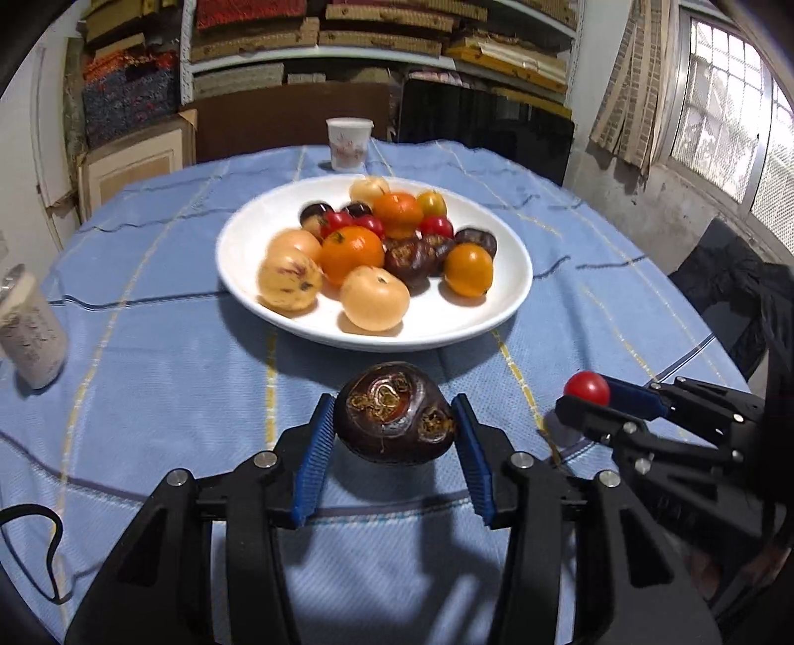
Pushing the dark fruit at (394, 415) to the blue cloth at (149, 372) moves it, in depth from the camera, farther
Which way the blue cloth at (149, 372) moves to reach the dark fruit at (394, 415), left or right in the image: right.
